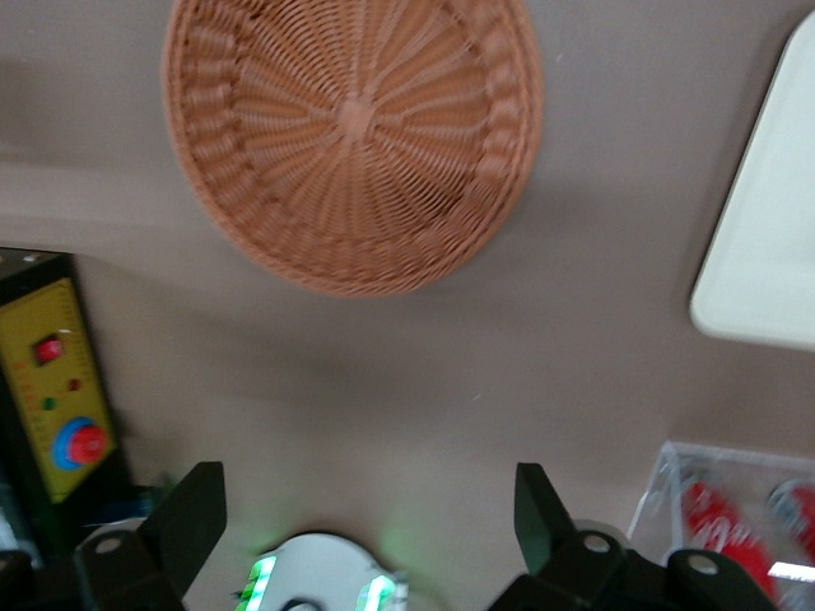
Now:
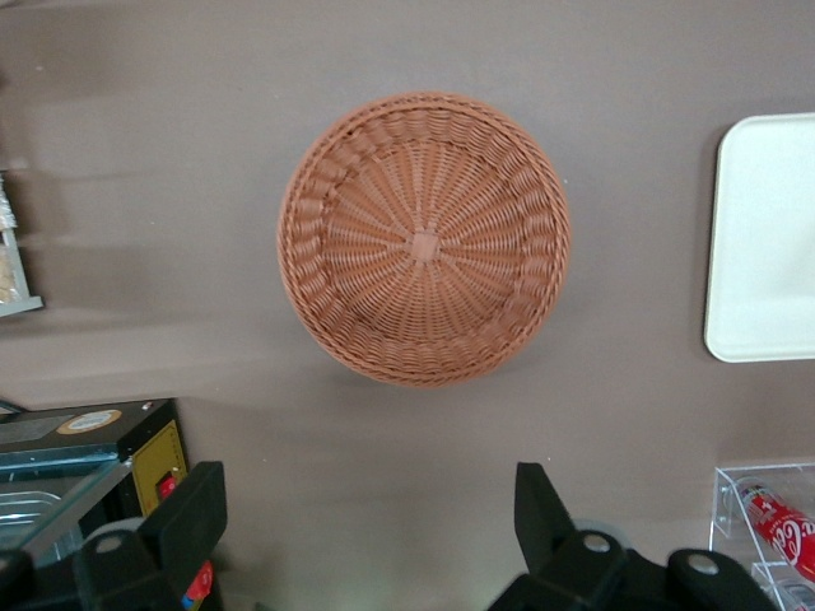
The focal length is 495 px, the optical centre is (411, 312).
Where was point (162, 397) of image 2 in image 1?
[57, 251]
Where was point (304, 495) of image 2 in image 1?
[211, 381]
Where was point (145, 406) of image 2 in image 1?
[30, 258]
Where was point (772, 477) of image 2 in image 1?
[723, 465]
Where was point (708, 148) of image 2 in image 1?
[774, 37]
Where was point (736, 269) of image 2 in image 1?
[758, 217]
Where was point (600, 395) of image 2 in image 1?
[549, 339]
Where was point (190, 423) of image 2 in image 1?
[89, 284]
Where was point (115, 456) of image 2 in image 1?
out of view
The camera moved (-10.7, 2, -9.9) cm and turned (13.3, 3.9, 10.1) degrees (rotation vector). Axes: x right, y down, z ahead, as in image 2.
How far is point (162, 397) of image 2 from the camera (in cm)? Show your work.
In image 1: (57, 251)
Lens distortion: small
Corrected for the turn = (57, 251) rotated by (-13.3, -3.9, -10.1) degrees = (3, 436)
Parallax in x = 3 - 162 = -159 px
Pixels from centre = 3 - 411 = -408 px
Depth = (focal length * move right - pixels from centre * move ahead) / parallax = (495 * (-10.7) - (-408) * (-9.9)) / (-159) = (-5296.5 - 4039.2) / (-159) = -9335.7 / (-159) = 58.7 cm
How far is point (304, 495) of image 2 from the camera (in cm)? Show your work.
In image 1: (211, 381)
Lens distortion: small
Corrected for the turn = (211, 381) rotated by (-13.3, -3.9, -10.1) degrees = (182, 550)
Parallax in x = 182 - 304 = -122 px
Pixels from centre = 182 - 411 = -229 px
Depth = (focal length * move right - pixels from centre * move ahead) / parallax = (495 * (-10.7) - (-229) * (-9.9)) / (-122) = (-5296.5 - 2267.1) / (-122) = -7563.6 / (-122) = 62.0 cm
